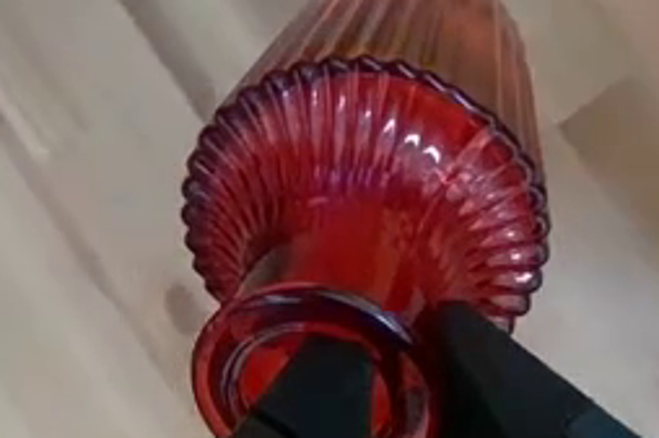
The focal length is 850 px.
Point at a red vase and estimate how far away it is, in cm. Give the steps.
Position in the image: (364, 193)
Edge pixels: (188, 228), (545, 211)
Apparent size = √((545 − 188)² + (228 − 211)²) = 357 px
Actual size ≈ 5.6 cm
Distance from the camera = focal length × actual size ÷ apparent size = 850 × 5.6 ÷ 357 = 13.3 cm
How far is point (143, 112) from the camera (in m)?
0.421
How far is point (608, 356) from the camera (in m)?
0.372
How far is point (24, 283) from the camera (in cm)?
45.1
